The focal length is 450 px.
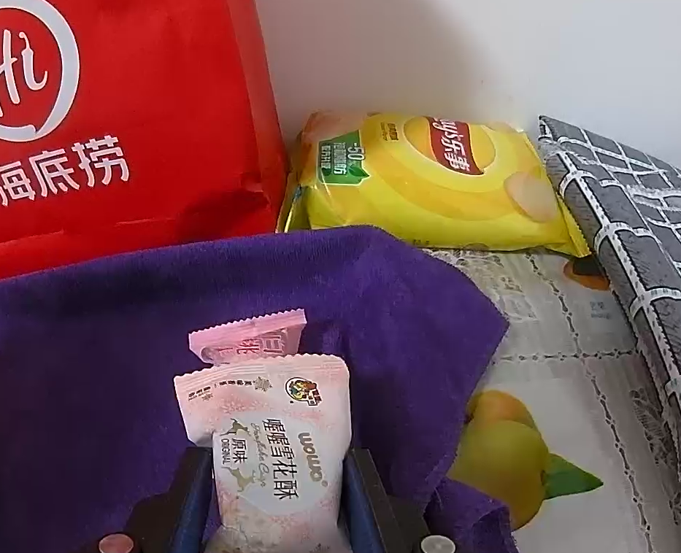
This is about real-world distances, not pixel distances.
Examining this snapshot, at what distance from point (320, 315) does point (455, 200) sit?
4.12 inches

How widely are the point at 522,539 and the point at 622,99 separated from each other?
0.354 m

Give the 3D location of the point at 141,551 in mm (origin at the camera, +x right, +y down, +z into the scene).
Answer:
(-34, 47, 62)

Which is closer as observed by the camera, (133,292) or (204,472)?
(204,472)

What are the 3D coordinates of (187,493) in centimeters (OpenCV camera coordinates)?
(-3.1, 4.4, 8.1)

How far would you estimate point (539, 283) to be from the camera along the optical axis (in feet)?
0.804

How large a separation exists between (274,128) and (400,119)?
0.084m

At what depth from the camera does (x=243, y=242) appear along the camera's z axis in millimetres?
225

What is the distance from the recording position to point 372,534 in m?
0.074

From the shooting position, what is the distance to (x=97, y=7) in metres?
0.145

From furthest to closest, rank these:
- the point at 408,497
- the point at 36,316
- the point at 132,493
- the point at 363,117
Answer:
the point at 363,117, the point at 36,316, the point at 132,493, the point at 408,497

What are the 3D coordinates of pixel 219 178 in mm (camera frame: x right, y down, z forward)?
(-57, -49, 210)

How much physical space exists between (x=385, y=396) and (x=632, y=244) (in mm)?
151

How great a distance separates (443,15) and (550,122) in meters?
0.119

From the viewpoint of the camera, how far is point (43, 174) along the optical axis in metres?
0.200

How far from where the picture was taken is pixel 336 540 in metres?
0.095

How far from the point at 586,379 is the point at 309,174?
0.183 m

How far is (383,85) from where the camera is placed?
310 millimetres

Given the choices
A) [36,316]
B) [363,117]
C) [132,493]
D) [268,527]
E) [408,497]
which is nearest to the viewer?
[268,527]

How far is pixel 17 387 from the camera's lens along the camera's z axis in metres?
0.199

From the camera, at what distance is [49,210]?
0.707 ft

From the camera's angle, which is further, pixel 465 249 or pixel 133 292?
pixel 465 249
